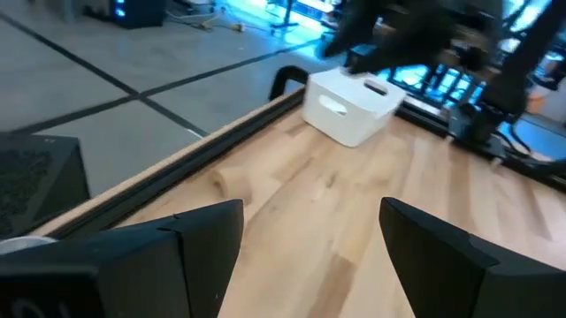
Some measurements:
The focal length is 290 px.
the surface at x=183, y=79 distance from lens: 2.31 m
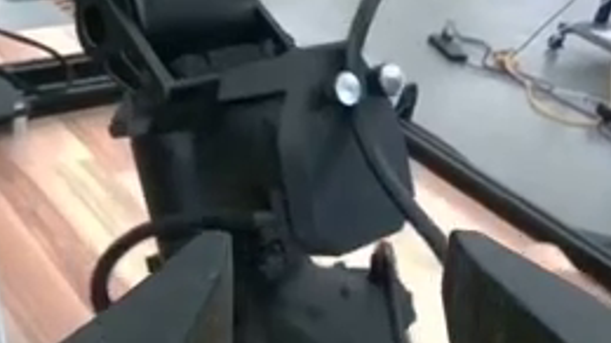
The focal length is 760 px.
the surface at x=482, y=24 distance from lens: 3.86 m
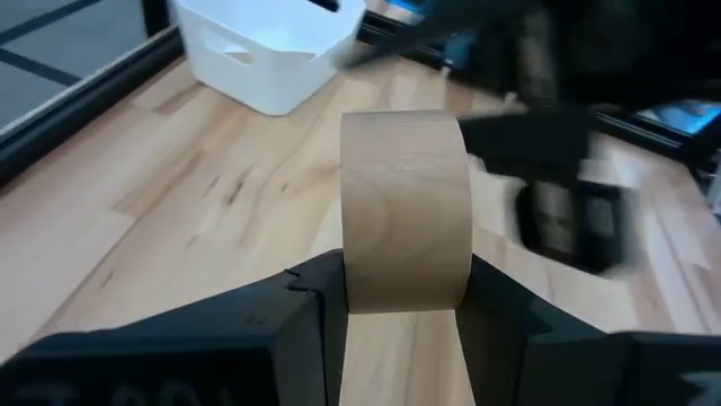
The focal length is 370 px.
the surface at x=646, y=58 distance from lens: 0.13 m
